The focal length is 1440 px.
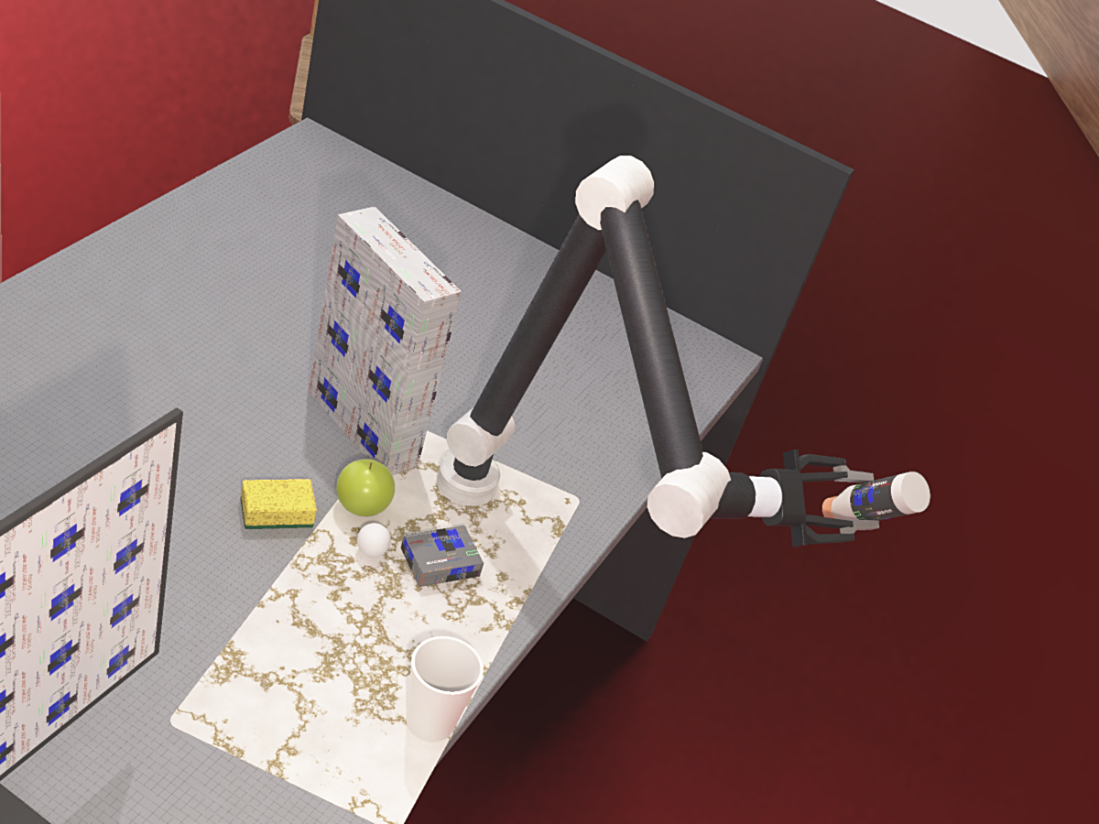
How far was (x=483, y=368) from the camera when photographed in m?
2.196

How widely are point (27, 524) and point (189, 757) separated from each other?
472 millimetres

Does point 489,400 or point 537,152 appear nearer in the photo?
point 489,400

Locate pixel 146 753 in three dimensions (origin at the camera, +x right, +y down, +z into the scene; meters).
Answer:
(-0.437, 0.370, 1.559)

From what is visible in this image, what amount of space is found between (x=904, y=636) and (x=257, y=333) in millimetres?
1598

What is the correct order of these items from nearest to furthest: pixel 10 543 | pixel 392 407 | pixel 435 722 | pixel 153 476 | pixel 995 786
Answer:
pixel 10 543 < pixel 153 476 < pixel 435 722 < pixel 392 407 < pixel 995 786

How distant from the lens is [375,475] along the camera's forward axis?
1.866 m

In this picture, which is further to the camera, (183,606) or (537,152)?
(537,152)

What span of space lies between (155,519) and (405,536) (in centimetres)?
51.9

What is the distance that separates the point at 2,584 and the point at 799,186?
1398 mm

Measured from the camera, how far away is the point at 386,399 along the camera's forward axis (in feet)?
6.240

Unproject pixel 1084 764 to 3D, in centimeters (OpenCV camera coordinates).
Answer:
(107.1, 70.5, 288.4)

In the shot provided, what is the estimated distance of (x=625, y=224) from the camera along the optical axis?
1.596 m

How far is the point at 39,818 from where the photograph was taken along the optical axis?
4.798 feet

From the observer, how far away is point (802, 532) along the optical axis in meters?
1.573

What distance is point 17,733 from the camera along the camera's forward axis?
136.3 centimetres

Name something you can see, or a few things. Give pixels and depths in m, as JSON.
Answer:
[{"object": "sponge", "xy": [277, 504], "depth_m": 1.835}, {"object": "box", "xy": [381, 339], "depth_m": 1.871}]

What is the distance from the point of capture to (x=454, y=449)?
1.919 m
